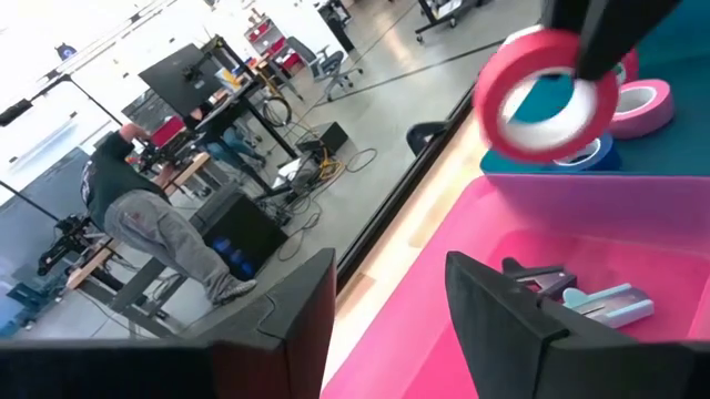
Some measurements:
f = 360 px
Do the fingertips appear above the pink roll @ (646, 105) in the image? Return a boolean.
False
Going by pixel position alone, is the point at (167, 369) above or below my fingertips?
Below
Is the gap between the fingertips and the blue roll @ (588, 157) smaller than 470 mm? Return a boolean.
True
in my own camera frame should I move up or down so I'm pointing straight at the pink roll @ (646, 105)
up
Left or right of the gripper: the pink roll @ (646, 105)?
right
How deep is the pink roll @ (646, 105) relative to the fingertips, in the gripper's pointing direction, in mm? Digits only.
236
